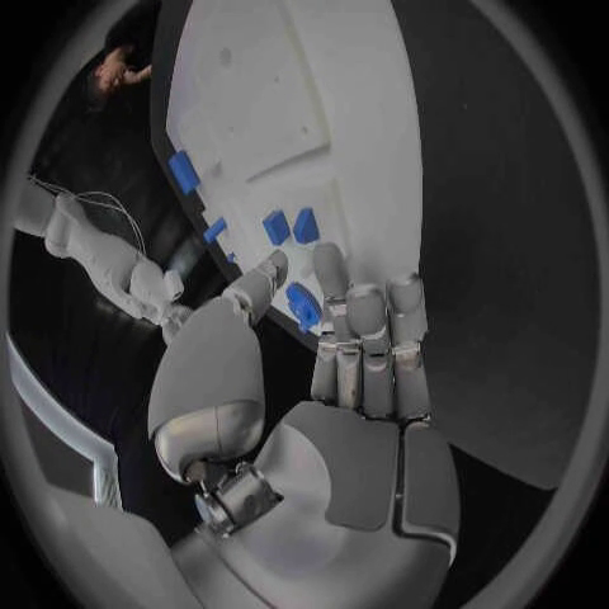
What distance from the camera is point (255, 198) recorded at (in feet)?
0.54

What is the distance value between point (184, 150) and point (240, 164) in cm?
17.4

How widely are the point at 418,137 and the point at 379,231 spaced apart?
0.180ft

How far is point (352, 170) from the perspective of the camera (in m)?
0.09

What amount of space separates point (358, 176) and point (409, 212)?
0.04 m

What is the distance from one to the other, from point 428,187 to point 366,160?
1.46 inches

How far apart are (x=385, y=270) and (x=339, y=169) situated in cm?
6.7

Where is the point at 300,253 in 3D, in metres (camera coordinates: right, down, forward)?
(-0.007, -0.043, 0.177)

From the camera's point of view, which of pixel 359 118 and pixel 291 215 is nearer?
pixel 359 118

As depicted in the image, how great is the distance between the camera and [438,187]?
0.217ft

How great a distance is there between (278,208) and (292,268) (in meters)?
0.07

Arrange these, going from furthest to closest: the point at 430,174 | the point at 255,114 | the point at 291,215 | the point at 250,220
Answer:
the point at 250,220, the point at 291,215, the point at 255,114, the point at 430,174

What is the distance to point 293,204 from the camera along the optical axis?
0.13 meters

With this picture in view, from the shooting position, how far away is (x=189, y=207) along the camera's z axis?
1.414 feet

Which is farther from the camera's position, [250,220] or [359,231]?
[250,220]

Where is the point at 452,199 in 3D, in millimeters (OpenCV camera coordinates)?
(76, -44, 64)

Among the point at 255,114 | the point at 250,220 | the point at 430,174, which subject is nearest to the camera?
the point at 430,174

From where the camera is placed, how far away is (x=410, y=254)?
0.330 ft

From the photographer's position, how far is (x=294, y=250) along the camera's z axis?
0.595 ft

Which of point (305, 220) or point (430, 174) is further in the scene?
point (305, 220)

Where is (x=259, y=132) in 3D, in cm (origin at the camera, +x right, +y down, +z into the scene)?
(-3.6, -10.6, 10.5)

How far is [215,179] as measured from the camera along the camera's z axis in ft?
0.67

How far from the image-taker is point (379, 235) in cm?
10.8
